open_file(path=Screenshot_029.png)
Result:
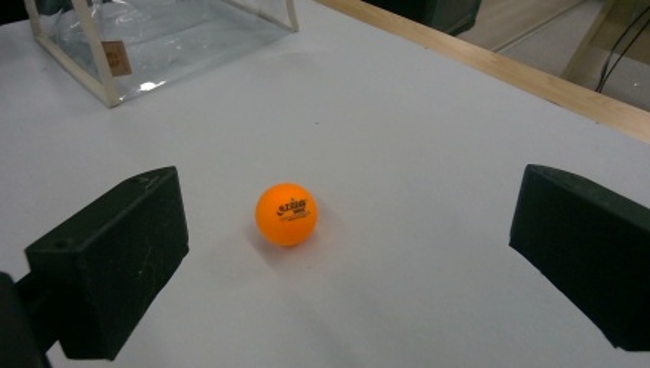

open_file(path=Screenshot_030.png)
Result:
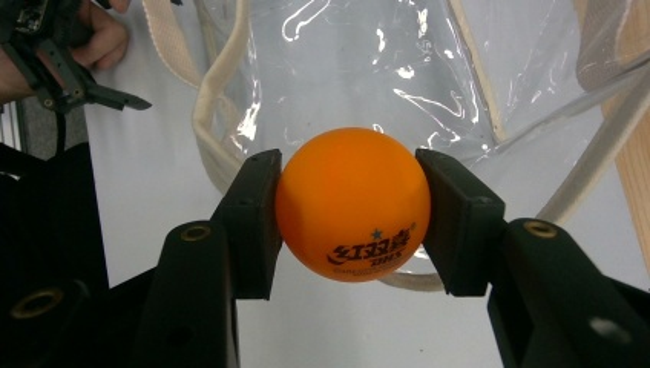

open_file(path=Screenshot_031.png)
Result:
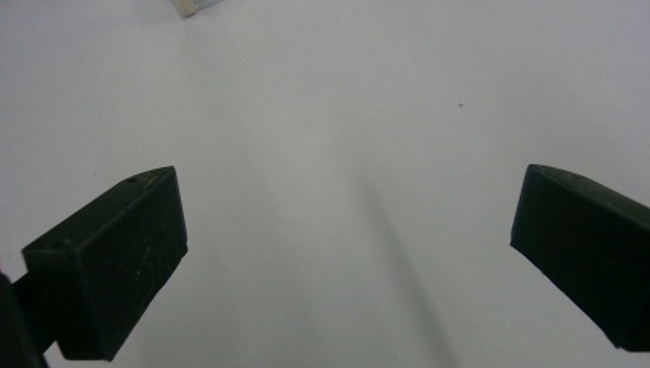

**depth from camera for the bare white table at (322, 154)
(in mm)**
~200 mm

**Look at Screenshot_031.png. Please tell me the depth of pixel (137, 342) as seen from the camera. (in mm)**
~178 mm

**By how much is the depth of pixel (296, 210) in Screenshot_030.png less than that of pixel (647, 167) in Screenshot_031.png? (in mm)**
96 mm

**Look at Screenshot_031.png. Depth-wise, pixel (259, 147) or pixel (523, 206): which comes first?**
pixel (523, 206)

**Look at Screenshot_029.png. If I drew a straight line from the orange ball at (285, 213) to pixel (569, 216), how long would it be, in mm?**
~148 mm

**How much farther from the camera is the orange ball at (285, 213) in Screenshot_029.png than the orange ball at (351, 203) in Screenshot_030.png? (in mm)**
116 mm

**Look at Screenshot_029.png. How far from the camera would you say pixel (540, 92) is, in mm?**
~387 mm

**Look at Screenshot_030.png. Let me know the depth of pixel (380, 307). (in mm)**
~306 mm

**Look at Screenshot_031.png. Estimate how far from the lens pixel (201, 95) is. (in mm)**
~219 mm

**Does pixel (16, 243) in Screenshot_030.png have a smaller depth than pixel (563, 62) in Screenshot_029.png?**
yep

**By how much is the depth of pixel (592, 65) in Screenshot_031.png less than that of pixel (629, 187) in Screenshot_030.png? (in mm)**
89 mm

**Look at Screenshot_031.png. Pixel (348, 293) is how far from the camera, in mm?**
~176 mm

